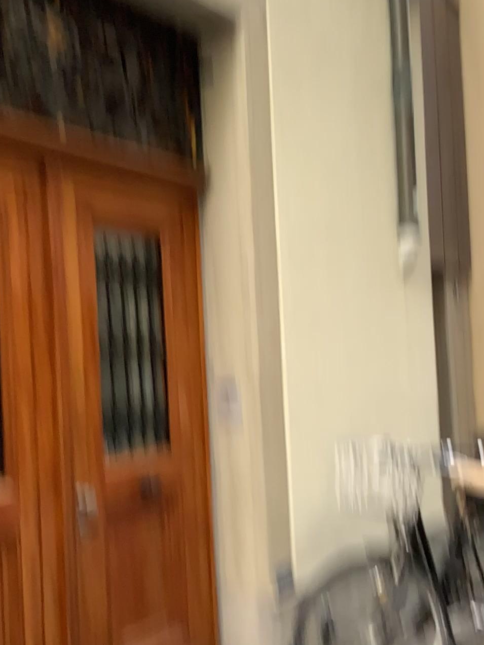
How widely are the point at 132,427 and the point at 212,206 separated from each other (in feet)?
3.09

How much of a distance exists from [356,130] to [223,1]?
1144mm

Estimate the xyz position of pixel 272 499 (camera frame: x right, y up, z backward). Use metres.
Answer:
(0.13, -0.73, -3.35)

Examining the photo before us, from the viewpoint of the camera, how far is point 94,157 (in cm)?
289

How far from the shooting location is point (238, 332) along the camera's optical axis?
3312mm

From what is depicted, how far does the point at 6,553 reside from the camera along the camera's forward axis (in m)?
2.56

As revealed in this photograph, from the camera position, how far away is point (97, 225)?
116 inches

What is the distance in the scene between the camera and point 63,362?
9.01 ft

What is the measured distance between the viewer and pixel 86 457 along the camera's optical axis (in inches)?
110

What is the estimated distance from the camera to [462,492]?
13.4ft

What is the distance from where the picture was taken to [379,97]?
173 inches

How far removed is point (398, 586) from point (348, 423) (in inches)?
31.2

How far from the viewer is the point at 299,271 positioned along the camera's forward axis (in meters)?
3.54

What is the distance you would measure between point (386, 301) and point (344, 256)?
53 centimetres

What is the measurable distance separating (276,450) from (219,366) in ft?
1.40

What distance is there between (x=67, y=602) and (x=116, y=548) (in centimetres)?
34

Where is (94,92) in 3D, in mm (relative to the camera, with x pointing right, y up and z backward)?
(-525, 813, -2900)

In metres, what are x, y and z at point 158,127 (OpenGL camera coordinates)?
(-0.33, 0.77, -3.23)
